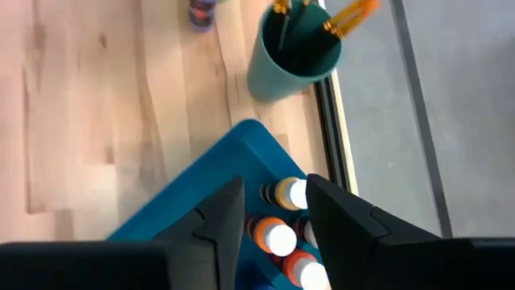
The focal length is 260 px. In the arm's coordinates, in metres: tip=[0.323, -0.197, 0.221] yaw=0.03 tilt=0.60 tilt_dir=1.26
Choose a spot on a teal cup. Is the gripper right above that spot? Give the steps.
Teal cup: at (294, 49)
Going straight down, the gripper lands at: (223, 195)
Error right in the image ~ 0.066 m
Error up in the image ~ 0.162 m
Image right, in the arm's axes = (cos(yaw), sin(yaw)) = (cos(0.03), sin(0.03)) = (1.000, 0.030)
Image up, in the arm's axes = (-sin(yaw), cos(yaw)) = (-0.030, 1.000)
Move = error right * image right + error up * image up = 0.066 * (1.000, 0.030) + 0.162 * (-0.030, 1.000) = (0.061, 0.164) m
New position = tip + move = (0.323, -0.197) + (0.061, 0.164) = (0.384, -0.033) m
Distance to move = sqrt(0.061**2 + 0.164**2) = 0.175 m
Lined up (within 0.02 m)? 0.175 >= 0.02, so no
